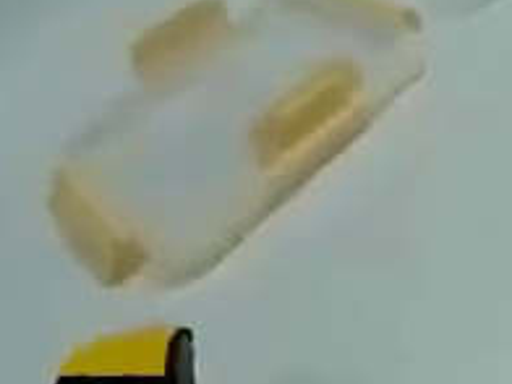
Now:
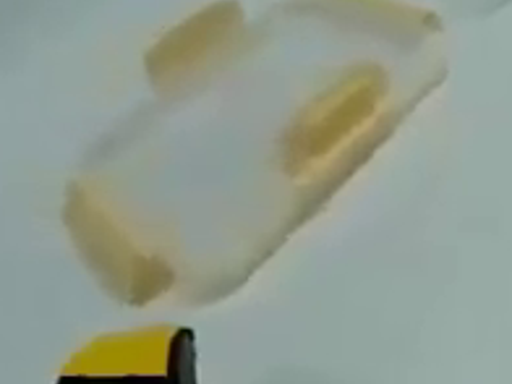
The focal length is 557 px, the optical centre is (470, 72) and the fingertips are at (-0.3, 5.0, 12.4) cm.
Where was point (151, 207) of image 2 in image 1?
[132, 195]
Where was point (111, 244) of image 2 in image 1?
[94, 231]
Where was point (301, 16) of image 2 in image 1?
[290, 12]
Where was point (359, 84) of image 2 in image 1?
[331, 79]
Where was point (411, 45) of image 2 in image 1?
[386, 42]
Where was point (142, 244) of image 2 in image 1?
[119, 228]
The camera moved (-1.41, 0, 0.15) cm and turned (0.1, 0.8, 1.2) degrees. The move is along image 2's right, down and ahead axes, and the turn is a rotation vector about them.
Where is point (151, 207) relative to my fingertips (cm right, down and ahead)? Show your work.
Same point in image 1: (132, 195)
Lens distortion: too large to triangulate
Depth ≈ 19.9 cm
Right of the camera ≈ -13.3 cm
Down from the camera ≈ 5.6 cm
Offset = (right, down, depth) - fingertips = (-13.3, 5.6, 19.9) - (-0.3, 5.0, 12.4) = (-13.0, 0.6, 7.5) cm
Between the fingers? no
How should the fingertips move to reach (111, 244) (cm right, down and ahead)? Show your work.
Same point in image 1: (94, 231)
Lens distortion: too large to triangulate
Depth ≈ 17.0 cm
Right of the camera ≈ -13.5 cm
Down from the camera ≈ 6.5 cm
Offset = (right, down, depth) - fingertips = (-13.5, 6.5, 17.0) - (-0.3, 5.0, 12.4) = (-13.2, 1.5, 4.6) cm
Between the fingers? no
